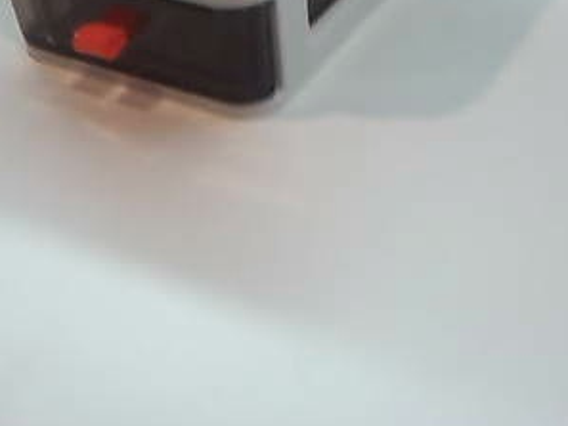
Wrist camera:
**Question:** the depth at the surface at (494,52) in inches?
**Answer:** 14.0 inches.

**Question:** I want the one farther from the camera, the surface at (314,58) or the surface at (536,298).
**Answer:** The surface at (314,58).

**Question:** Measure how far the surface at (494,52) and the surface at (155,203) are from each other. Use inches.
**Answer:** 6.1 inches.

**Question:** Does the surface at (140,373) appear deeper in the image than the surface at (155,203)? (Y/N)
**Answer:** N.

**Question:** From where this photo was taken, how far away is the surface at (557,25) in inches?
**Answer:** 14.5 inches.

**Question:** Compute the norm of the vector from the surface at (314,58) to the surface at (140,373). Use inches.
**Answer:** 6.2 inches.

